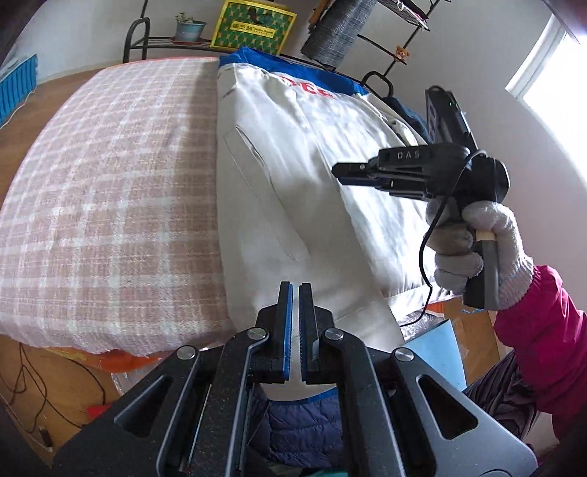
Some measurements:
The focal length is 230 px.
Q: Is the large white jacket located at (x=293, y=147) at less than 100 millimetres from the camera?
A: no
Q: Distance, the large white jacket located at (x=293, y=147) to the pink plaid cover located at (x=109, y=183)?
A: approximately 224 millimetres
Q: How far is the pink plaid cover located at (x=109, y=183) from me, looking through this camera?
A: approximately 187 millimetres
Q: which is nearer, the spot at pixel (x=472, y=222) or the spot at pixel (x=168, y=79)
A: the spot at pixel (x=472, y=222)
Q: How far into the scene is the spot at pixel (x=353, y=308), counting from the camera?
A: approximately 178 millimetres
Q: What's the front-to-back distance from the spot at pixel (x=344, y=226) to the spot at pixel (x=419, y=65), relative to the camera?
A: approximately 978 millimetres
Q: Out of the spot at pixel (x=470, y=340) and the spot at pixel (x=193, y=100), which one is the farther away?
A: the spot at pixel (x=470, y=340)
Q: Work out how far the spot at pixel (x=168, y=79) is from the spot at pixel (x=472, y=222).
A: approximately 546 millimetres
